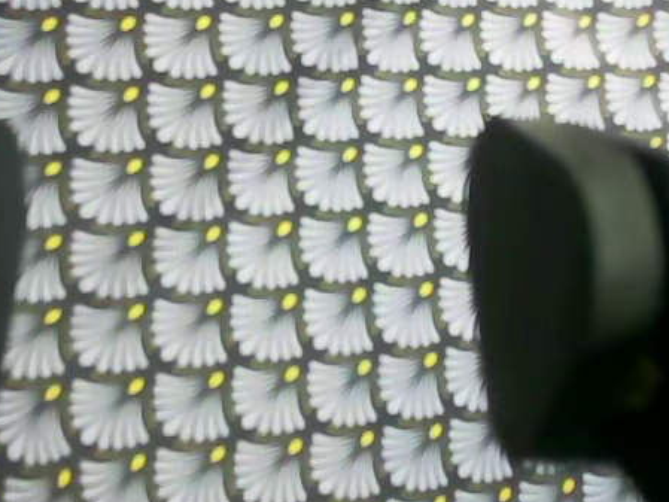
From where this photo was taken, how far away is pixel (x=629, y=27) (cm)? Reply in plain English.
Approximately 36.4 cm.

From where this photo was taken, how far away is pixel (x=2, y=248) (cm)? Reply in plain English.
Approximately 10.0 cm.

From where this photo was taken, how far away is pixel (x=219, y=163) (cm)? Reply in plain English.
Approximately 29.8 cm.

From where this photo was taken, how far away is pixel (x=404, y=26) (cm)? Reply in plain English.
Approximately 32.8 cm.

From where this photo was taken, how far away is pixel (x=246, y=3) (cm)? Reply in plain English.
Approximately 30.5 cm.

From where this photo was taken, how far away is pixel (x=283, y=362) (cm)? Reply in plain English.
Approximately 30.2 cm.

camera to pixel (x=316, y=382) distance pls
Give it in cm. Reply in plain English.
Roughly 30.7 cm from the viewpoint.

